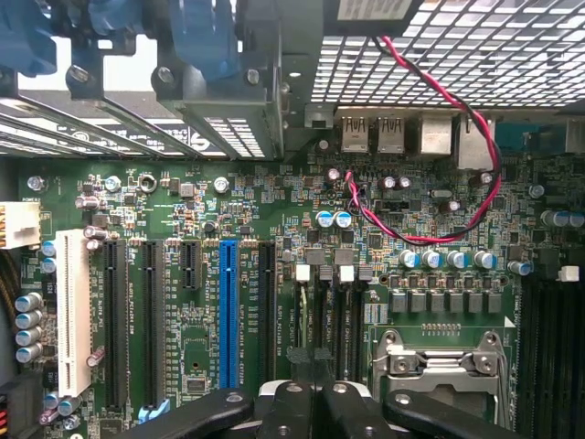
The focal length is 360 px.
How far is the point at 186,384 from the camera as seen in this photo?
0.653ft

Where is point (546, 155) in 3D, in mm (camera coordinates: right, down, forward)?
(135, -36, 188)

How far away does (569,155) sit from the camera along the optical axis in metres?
0.20

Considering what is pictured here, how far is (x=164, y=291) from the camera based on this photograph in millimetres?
197

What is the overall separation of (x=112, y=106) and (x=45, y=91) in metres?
0.01

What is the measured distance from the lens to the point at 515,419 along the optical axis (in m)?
0.20

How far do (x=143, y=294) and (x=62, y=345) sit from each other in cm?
4.6

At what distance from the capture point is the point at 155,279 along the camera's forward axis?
0.626 feet

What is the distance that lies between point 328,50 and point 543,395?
0.22 meters

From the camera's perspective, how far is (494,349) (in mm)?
198

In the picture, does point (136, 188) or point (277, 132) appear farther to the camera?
point (136, 188)

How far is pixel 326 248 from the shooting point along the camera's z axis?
0.20m

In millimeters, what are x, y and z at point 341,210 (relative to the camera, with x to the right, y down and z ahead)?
(27, -7, 195)

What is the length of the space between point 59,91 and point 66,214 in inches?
5.05

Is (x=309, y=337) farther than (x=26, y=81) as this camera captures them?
Yes

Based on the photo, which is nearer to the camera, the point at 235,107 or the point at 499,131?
the point at 235,107

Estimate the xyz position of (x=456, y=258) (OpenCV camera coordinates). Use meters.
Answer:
(0.087, 0.018, 0.189)

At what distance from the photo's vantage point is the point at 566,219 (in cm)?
18.8

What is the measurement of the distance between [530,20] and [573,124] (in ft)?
0.38

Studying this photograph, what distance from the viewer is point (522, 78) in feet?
0.40

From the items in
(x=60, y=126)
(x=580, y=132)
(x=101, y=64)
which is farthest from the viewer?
(x=580, y=132)

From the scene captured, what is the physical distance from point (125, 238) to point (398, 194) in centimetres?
15.0

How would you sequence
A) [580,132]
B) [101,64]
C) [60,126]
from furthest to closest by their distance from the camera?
[580,132]
[60,126]
[101,64]
